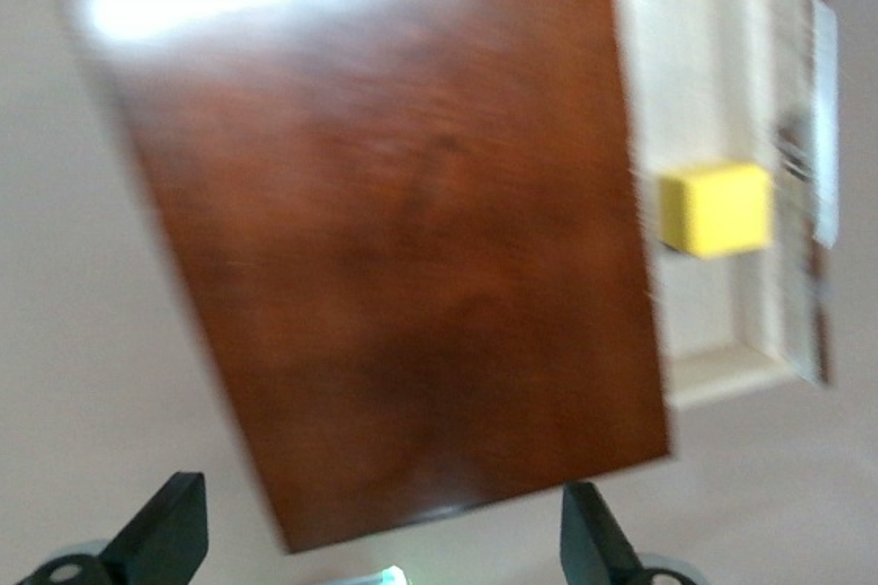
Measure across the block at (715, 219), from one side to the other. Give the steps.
Real size ~ 6.1 cm
Opposite edges: (712, 163), (718, 257)
Apparent size = sqrt((718 - 712)**2 + (257 - 163)**2) = 94 px
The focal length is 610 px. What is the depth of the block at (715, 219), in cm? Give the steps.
Distance = focal length * real size / apparent size = 610 * 6.1 / 94 = 39.6 cm
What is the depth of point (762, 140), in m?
0.375
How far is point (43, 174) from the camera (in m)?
0.503
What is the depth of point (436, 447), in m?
0.366
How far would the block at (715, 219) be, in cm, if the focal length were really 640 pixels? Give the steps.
Distance = focal length * real size / apparent size = 640 * 6.1 / 94 = 41.5 cm
